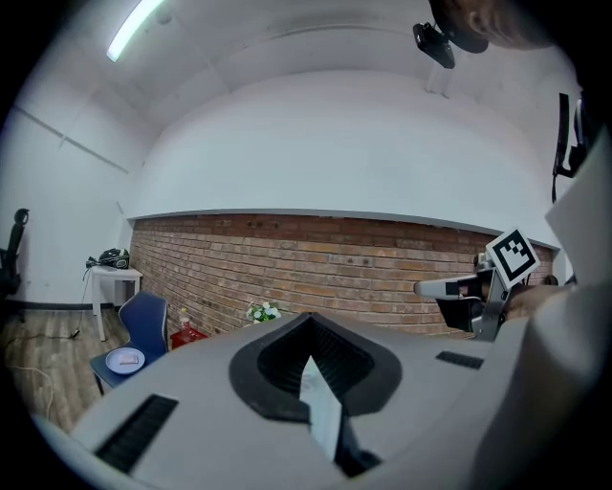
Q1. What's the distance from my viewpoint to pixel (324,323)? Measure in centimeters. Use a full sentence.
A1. Seen from the camera, pixel (324,323) lies at a depth of 9.1 centimetres.

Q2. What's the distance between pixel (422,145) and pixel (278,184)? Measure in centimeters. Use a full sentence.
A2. The 3D distance between pixel (422,145) and pixel (278,184) comes to 86.6 centimetres.

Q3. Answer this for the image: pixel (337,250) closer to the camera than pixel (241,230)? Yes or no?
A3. Yes

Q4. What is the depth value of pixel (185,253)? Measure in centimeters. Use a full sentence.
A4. The image puts pixel (185,253) at a depth of 98.2 centimetres.

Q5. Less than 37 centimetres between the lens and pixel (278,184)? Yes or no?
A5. No

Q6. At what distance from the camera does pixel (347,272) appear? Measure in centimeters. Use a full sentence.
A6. The depth of pixel (347,272) is 72.7 centimetres.

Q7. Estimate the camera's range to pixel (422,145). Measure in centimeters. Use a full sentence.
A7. The distance from the camera to pixel (422,145) comes out to 60.9 centimetres.

